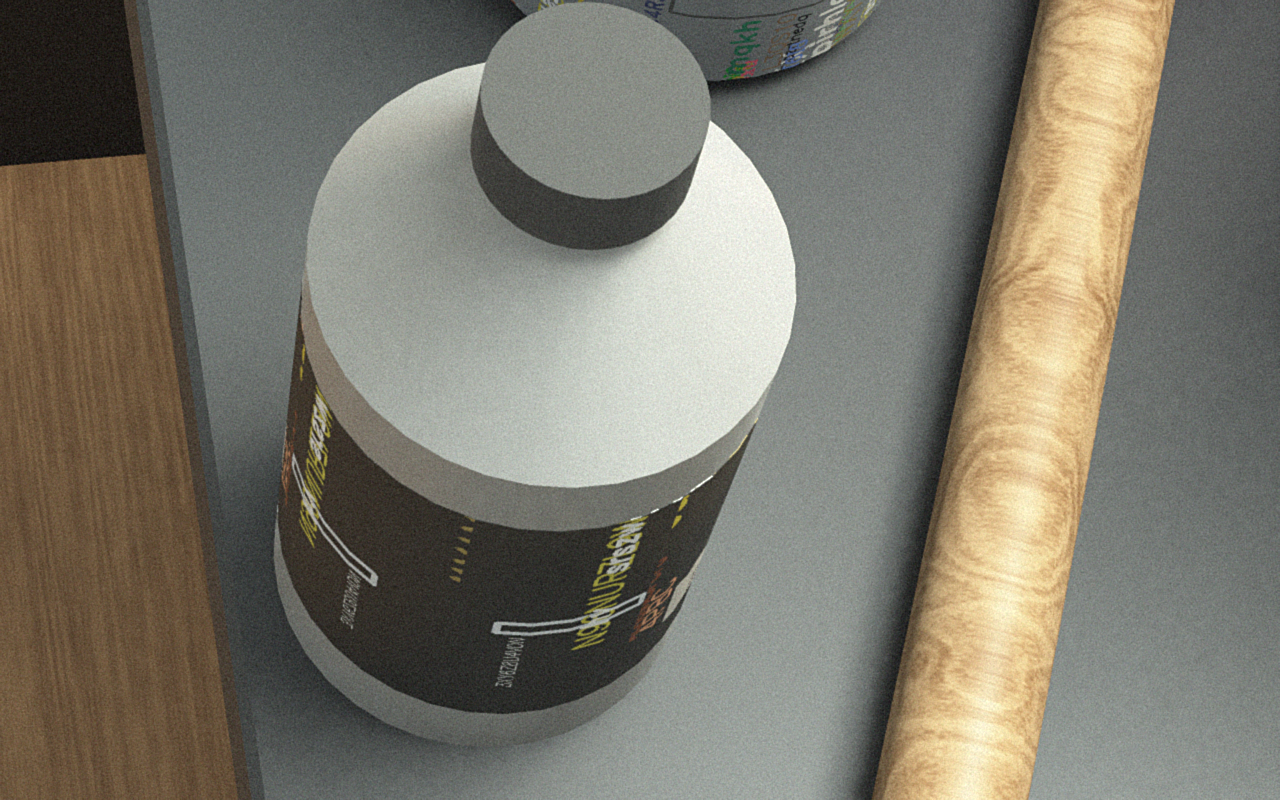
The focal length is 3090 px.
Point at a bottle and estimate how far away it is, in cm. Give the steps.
Position in the image: (524, 379)
Endpoints: (302, 284), (741, 459)
Span in pixels = √((741 - 302)² + (459 - 284)²) = 473 px
Physical span ≈ 6.8 cm
Distance from the camera = focal length × physical span / span in pixels = 3090 × 6.8 / 473 = 44.4 cm
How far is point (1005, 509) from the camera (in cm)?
51.3
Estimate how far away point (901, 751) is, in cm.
49.6
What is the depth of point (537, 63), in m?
0.399
